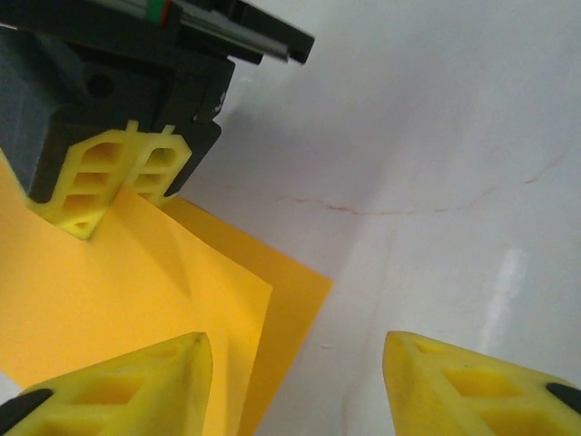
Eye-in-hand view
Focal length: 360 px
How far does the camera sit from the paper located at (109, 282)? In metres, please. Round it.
Approx. 0.13 metres.
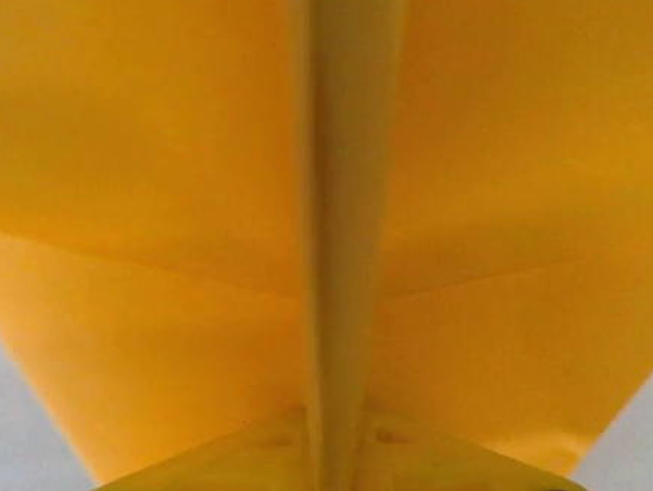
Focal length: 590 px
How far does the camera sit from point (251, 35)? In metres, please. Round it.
Approx. 0.08 metres.
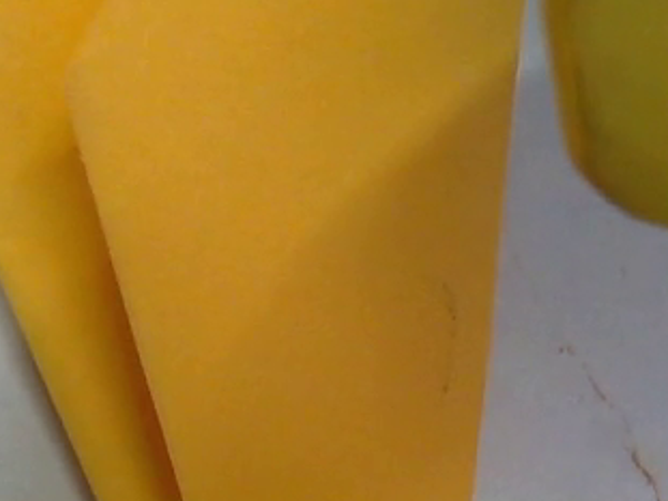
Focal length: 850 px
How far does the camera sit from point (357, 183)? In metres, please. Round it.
Approx. 0.08 metres.
